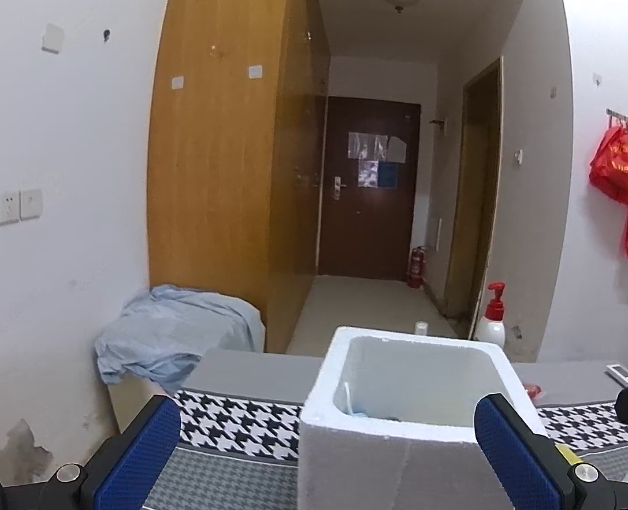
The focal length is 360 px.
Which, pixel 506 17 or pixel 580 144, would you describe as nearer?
pixel 580 144

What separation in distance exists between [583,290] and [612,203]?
434 millimetres

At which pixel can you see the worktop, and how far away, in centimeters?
(237,354), 63.6 centimeters

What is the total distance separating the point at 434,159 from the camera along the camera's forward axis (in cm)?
368.2

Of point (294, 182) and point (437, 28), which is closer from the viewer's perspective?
point (294, 182)

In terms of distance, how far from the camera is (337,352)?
0.32 meters

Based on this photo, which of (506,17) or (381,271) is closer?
(506,17)

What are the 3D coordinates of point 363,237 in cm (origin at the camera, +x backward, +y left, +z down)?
(-400.7, -55.4, -20.5)

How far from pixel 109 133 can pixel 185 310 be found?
79.0 cm

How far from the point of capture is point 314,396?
244 mm

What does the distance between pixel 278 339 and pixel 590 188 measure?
1.73 m

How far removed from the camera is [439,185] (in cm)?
340.6

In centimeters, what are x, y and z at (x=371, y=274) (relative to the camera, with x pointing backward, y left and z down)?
(-407.4, -66.0, 21.7)

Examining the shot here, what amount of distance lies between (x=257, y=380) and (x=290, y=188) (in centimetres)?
151.2

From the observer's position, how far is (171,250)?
1548 mm

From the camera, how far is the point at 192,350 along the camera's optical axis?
1.12 metres

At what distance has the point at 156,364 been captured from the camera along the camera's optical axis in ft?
3.55

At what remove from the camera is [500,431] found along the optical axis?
0.08 m
